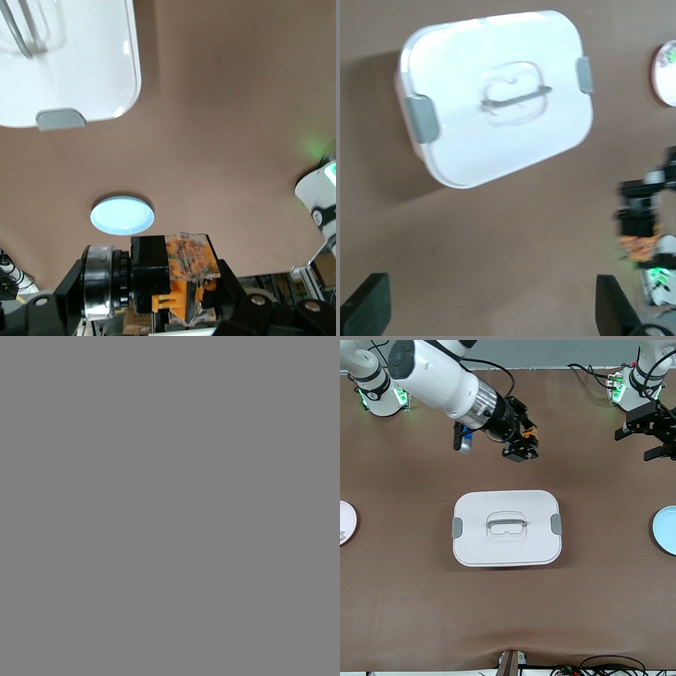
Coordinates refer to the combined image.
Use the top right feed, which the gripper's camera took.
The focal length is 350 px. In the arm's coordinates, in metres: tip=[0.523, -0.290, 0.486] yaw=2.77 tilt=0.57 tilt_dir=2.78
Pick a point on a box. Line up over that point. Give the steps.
Box: pixel (494, 95)
Spot straight below the gripper: (348, 182)
Gap right in the image ≈ 0.189 m
Gap up in the image ≈ 0.133 m
Image right, in the arm's axes = (cos(yaw), sin(yaw)) = (cos(2.77), sin(2.77)) = (-0.932, 0.363)
Image up, in the arm's axes = (-sin(yaw), cos(yaw)) = (-0.363, -0.932)
Move = gap right × image right + gap up × image up = 0.189 × (-0.932, 0.363) + 0.133 × (-0.363, -0.932) = (-0.224, -0.055) m
Goal = tip + move = (0.523, -0.290) + (-0.224, -0.055) = (0.299, -0.345) m
Length of the move = √((-0.224)² + (-0.055)²) = 0.231 m
Lined up to begin with (within 0.02 m)? 0.231 ≥ 0.02, so no
